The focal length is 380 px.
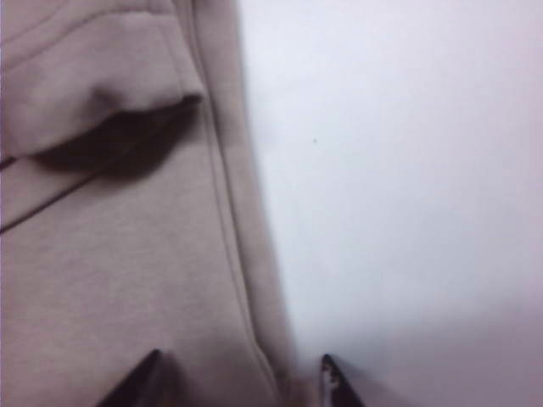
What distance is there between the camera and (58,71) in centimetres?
8.6

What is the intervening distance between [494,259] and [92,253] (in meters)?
0.104

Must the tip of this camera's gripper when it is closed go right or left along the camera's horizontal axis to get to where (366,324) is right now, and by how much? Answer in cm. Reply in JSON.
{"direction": "right", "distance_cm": 3.2}

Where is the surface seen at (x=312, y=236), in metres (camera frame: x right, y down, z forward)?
(0.010, 0.009, 0.103)

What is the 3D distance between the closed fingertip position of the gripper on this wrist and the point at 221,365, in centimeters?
0.7

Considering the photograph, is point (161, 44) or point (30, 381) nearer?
point (161, 44)

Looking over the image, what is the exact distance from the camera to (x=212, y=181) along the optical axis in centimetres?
10.1

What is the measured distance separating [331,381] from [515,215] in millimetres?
57

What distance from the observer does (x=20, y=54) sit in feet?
0.288

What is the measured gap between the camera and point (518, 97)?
3.43 inches

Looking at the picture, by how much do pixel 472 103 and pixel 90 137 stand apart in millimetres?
95

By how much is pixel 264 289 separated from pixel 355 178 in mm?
38

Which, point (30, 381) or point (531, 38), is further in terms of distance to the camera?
point (30, 381)

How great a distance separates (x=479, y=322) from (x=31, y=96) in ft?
0.384

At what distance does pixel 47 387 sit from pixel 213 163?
8.1cm

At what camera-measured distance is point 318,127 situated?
10.1 cm

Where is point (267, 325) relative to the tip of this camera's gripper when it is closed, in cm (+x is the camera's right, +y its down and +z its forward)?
(0.7, -0.5, 0.5)

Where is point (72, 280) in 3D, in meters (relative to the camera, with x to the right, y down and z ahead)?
(-0.058, 0.022, 0.110)

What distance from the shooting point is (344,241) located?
10.1 cm

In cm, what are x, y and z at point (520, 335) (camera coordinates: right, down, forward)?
(5.7, 3.1, 9.0)

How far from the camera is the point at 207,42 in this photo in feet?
0.337

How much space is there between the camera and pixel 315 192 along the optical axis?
10.2 cm

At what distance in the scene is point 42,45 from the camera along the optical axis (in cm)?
8.6
